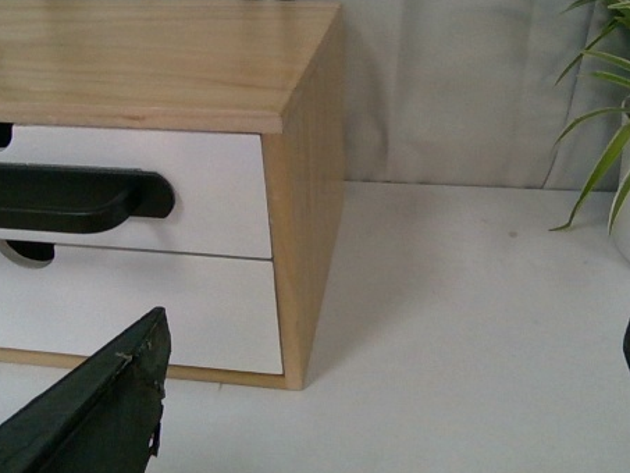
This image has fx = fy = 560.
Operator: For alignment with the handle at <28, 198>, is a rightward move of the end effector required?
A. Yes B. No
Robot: B
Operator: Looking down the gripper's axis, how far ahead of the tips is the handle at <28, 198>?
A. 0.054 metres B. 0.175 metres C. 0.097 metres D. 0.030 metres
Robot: B
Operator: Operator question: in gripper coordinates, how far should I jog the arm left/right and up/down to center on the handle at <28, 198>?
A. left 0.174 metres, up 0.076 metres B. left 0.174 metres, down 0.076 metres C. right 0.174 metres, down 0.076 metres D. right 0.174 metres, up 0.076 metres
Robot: B
